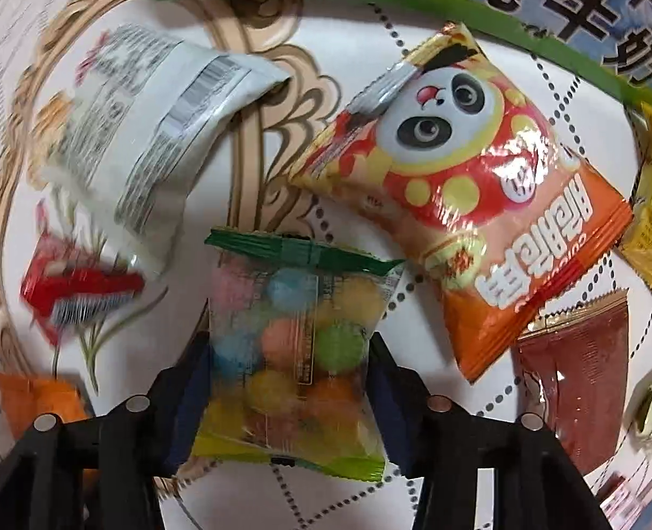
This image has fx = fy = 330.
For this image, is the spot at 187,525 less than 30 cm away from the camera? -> yes
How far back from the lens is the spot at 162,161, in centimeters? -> 11.6 cm.
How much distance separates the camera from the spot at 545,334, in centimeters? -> Depth: 10.8 cm.
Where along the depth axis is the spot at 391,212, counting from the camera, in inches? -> The depth is 3.9 in.
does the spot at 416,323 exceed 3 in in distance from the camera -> yes
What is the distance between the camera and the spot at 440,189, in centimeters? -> Around 9.1 cm.
